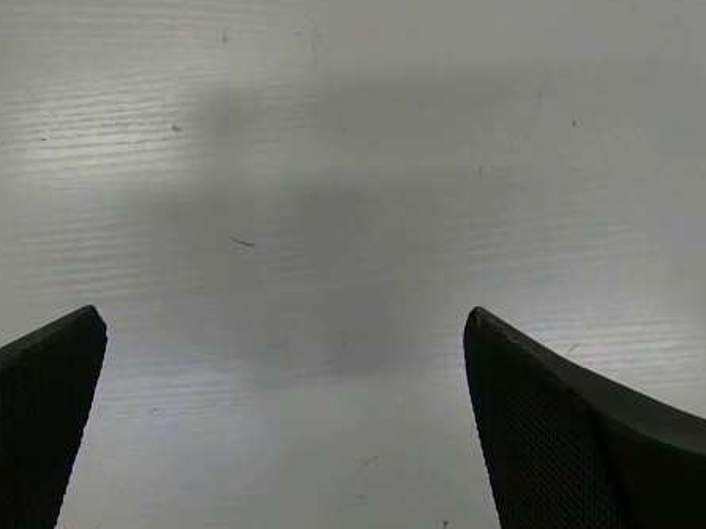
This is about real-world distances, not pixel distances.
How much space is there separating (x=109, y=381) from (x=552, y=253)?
0.217m

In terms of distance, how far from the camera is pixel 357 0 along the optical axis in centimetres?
26.5

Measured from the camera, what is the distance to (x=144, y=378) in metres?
0.279

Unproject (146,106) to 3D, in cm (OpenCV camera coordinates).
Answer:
(-8.8, -6.7, 25.5)

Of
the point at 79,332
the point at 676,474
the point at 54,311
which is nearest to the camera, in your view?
the point at 676,474

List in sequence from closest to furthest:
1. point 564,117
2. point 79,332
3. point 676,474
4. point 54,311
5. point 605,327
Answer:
1. point 676,474
2. point 79,332
3. point 54,311
4. point 564,117
5. point 605,327

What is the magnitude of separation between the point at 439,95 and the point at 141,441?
0.210 m

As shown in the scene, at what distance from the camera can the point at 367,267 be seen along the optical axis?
0.290m

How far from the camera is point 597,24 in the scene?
0.949 ft

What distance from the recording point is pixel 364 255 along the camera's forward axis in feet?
0.947

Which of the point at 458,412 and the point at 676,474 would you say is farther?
the point at 458,412

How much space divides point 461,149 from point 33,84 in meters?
0.188

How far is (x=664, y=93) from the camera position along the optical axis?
0.303 meters

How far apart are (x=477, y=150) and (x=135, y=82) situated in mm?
155

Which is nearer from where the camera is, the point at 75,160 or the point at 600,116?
the point at 75,160

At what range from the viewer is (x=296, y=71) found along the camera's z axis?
26.5 centimetres

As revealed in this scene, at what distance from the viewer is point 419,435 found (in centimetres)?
31.3

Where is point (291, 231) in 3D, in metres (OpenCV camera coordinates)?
(-0.028, -0.015, 0.279)

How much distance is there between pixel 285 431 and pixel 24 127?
0.180 metres

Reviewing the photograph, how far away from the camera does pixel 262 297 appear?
28.3 centimetres

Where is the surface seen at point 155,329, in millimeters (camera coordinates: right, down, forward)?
(-89, 29, 275)

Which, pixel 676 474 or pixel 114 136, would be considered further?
pixel 114 136

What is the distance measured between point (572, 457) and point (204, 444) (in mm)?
232
